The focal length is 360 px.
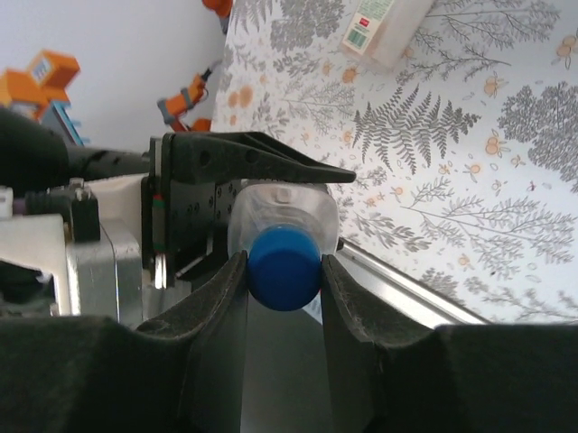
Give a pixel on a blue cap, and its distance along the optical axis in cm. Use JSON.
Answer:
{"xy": [284, 268], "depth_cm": 12.3}

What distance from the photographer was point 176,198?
0.176m

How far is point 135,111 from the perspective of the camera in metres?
0.692

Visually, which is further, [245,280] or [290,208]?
[290,208]

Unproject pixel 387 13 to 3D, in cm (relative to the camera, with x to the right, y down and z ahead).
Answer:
(10.0, -20.9, 36.4)

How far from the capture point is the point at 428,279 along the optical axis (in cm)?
40.2

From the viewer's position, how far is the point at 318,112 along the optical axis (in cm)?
51.7

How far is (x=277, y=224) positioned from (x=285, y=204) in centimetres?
1.8

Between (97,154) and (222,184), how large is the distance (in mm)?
80

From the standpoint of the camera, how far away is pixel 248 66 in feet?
2.093

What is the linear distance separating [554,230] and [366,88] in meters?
0.265

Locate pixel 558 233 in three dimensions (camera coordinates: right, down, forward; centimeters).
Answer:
(23.7, 1.6, 31.2)

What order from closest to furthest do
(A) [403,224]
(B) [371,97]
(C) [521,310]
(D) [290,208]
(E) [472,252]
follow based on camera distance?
(D) [290,208] → (C) [521,310] → (E) [472,252] → (A) [403,224] → (B) [371,97]

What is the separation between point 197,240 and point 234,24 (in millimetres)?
599

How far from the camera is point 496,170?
0.347 m

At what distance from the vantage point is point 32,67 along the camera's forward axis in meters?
0.563

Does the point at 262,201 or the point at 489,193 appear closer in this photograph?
the point at 262,201

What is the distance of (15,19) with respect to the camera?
0.531 m

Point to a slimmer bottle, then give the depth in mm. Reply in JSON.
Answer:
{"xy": [375, 23], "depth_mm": 372}
